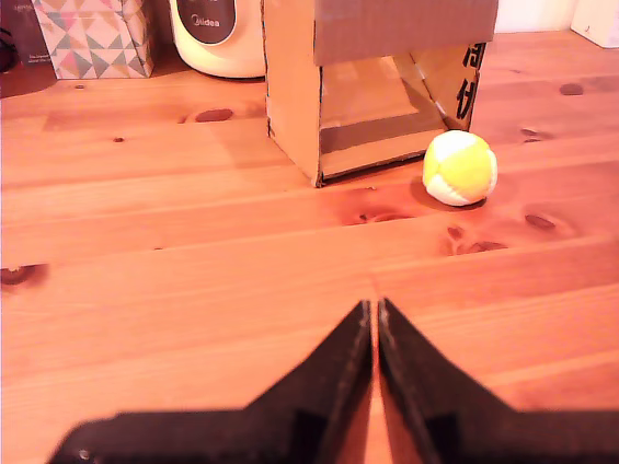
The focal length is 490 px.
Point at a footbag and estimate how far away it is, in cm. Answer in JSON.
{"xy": [461, 169], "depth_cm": 36.6}
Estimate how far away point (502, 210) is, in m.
0.39
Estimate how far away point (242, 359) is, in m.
0.27
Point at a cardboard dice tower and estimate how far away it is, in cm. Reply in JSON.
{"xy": [378, 43], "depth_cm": 36.2}
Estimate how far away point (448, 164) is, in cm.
36.6
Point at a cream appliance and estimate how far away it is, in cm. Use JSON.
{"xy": [214, 4], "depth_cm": 50.1}
